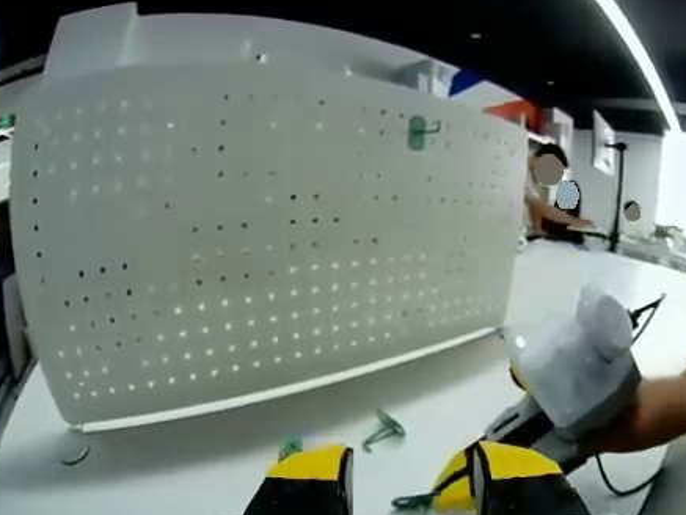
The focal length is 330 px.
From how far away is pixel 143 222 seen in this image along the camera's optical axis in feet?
0.920

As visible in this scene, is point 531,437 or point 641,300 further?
point 641,300

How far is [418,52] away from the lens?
3020 millimetres

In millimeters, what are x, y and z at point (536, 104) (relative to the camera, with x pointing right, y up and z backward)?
(2639, 2316, -3870)

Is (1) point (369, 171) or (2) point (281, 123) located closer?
(2) point (281, 123)

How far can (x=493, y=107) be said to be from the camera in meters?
3.625

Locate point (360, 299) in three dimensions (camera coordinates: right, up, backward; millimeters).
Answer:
(21, -51, -408)

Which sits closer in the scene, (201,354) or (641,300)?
(201,354)

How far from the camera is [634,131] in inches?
137.20

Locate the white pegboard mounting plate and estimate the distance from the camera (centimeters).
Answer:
(262, 236), 34.0 centimeters

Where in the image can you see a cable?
[623,492]

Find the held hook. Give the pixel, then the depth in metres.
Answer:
(419, 506), 0.213 metres

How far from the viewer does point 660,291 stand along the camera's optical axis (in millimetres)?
772

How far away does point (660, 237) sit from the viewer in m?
2.297

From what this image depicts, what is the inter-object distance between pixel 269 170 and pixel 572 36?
3.641m

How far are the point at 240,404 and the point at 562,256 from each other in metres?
1.464

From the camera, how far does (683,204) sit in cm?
284.5

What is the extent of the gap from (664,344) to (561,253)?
1022 mm

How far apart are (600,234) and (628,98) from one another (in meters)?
3.366

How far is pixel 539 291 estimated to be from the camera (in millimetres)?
774
